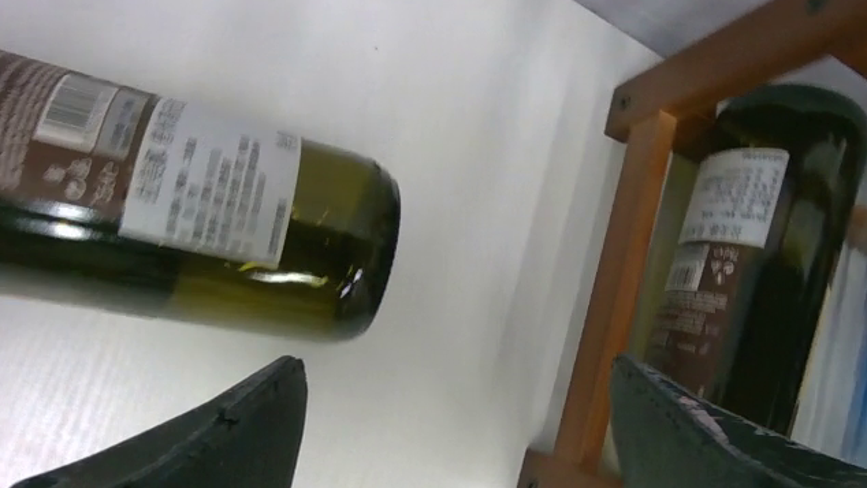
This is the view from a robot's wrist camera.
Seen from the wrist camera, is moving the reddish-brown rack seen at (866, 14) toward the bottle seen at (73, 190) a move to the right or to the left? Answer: left
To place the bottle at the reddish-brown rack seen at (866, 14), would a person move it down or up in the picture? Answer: up
